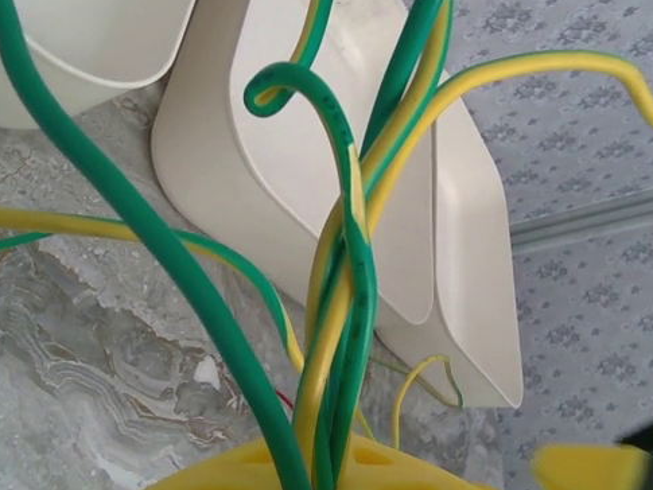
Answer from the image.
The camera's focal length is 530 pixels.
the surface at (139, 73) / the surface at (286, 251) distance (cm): 13.4
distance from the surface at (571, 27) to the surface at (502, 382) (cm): 40.9
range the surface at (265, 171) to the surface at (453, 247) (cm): 42.7
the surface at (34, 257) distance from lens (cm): 23.6
